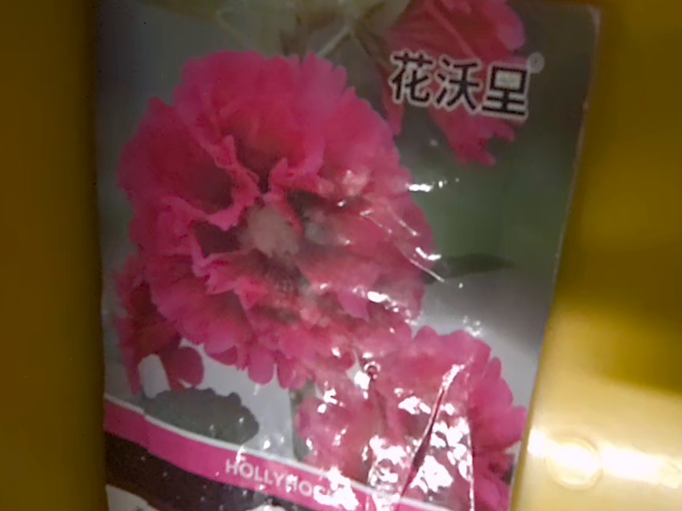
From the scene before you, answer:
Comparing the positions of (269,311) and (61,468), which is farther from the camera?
(61,468)

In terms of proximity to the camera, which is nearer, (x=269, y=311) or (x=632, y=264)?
(x=632, y=264)

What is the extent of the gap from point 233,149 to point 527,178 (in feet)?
0.204

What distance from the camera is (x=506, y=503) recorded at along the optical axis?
125mm

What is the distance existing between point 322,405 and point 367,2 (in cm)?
8.0

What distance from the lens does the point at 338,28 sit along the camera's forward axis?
11.4cm

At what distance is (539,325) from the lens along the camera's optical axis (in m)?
0.113

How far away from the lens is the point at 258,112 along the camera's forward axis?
126 mm

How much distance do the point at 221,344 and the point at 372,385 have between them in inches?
1.49

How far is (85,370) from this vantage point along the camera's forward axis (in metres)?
0.159

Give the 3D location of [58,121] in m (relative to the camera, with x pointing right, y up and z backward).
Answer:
(-0.058, 0.026, -0.133)

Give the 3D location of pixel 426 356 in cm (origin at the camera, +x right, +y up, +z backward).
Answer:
(1.9, -2.0, -12.4)

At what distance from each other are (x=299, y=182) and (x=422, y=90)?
0.032 metres

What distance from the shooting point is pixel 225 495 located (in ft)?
0.513

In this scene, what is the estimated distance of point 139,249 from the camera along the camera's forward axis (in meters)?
0.148

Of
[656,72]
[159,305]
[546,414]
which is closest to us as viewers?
[656,72]

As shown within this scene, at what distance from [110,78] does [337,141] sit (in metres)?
0.054

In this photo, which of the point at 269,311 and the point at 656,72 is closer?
the point at 656,72

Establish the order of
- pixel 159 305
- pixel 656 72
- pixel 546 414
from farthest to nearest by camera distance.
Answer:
pixel 159 305 > pixel 546 414 > pixel 656 72

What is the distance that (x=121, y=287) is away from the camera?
6.03 inches

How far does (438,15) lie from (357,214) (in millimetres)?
39

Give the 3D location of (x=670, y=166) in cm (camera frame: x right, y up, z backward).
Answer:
(6.1, 1.5, -10.3)

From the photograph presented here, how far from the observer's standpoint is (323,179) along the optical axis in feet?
0.408
